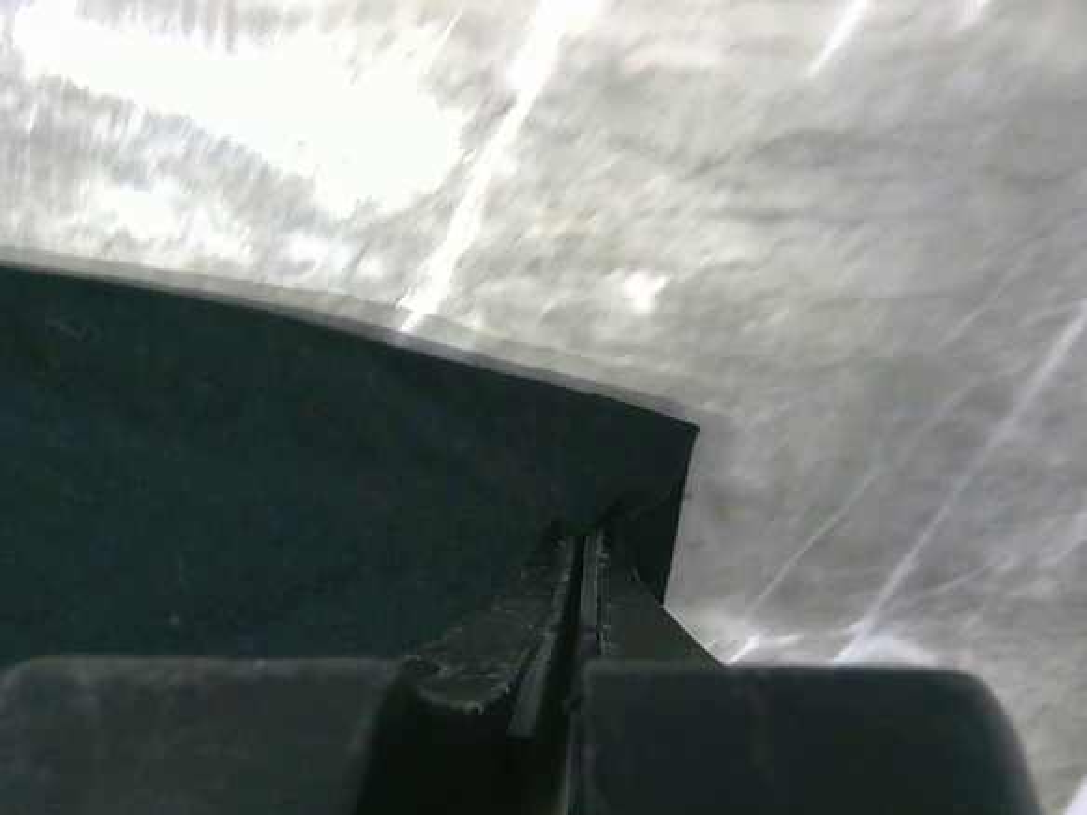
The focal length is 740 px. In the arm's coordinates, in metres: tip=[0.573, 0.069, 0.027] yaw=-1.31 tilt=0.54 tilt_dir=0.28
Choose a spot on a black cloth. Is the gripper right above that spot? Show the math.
Black cloth: at (233, 479)
Where the gripper would land: (586, 517)
Error right in the image: about -0.075 m
Error up in the image: about 0.009 m
Image right, in the arm's axes = (cos(yaw), sin(yaw)) = (cos(-1.31), sin(-1.31)) = (0.258, -0.966)
Image up, in the arm's axes = (-sin(yaw), cos(yaw)) = (0.966, 0.258)
Move = error right * image right + error up * image up = -0.075 * (0.258, -0.966) + 0.009 * (0.966, 0.258) = (-0.011, 0.075) m
Goal = tip + move = (0.573, 0.069) + (-0.011, 0.075) = (0.562, 0.144) m
Length of the move = sqrt((-0.011)^2 + 0.075^2) = 0.076 m
Lined up (within 0.02 m)? 0.076 >= 0.02, so no
